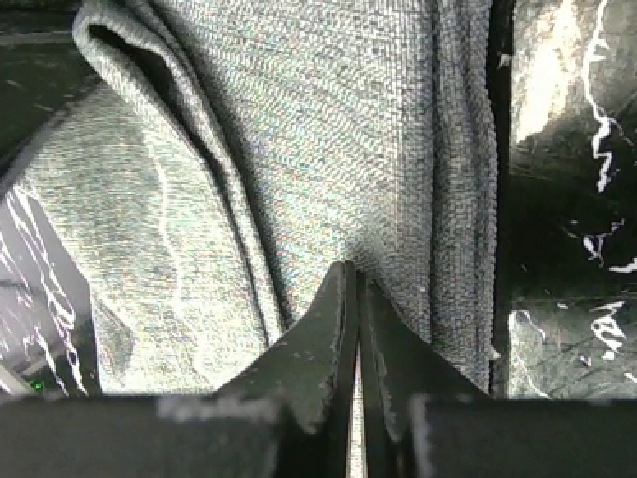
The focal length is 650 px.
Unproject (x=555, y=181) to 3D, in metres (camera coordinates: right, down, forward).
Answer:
(0.041, -0.010, 0.108)

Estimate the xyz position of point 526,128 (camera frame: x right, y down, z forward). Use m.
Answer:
(0.036, -0.019, 0.107)

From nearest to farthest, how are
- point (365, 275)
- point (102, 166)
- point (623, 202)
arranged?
1. point (623, 202)
2. point (365, 275)
3. point (102, 166)

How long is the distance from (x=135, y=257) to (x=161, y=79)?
0.06 metres

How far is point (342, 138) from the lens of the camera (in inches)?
4.82

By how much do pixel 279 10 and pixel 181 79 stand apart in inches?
1.35

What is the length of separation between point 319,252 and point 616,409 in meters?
0.12

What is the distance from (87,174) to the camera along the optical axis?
6.93 inches

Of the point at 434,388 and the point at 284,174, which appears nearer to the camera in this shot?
the point at 434,388

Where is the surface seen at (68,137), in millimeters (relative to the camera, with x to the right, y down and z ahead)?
(-64, -26, 169)

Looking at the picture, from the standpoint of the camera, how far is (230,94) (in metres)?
0.14

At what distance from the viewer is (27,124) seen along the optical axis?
0.15 meters

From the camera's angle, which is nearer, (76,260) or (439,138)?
(439,138)

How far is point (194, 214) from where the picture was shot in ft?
0.54

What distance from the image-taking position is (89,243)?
0.19 m

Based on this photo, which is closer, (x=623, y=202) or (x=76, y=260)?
(x=623, y=202)

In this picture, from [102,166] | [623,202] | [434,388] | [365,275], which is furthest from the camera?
[102,166]

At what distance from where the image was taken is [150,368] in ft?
0.71

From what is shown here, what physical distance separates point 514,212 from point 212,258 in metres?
0.08

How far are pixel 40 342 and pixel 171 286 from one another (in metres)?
0.23

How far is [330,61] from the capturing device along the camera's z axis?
11.4cm

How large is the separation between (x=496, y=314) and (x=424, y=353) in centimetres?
4.4

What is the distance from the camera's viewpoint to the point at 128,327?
0.21 meters
